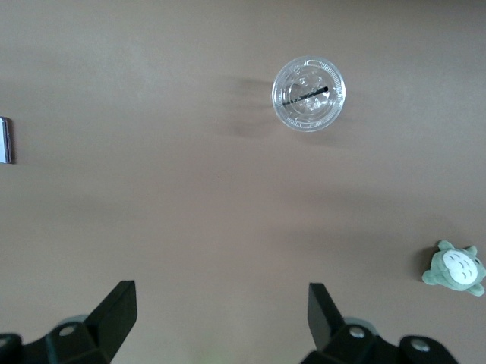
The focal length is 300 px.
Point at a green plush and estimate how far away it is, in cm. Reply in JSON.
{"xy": [456, 268], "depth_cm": 53.8}
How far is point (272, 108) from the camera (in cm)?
53.4
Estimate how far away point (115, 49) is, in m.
0.519
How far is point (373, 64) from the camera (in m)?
0.513
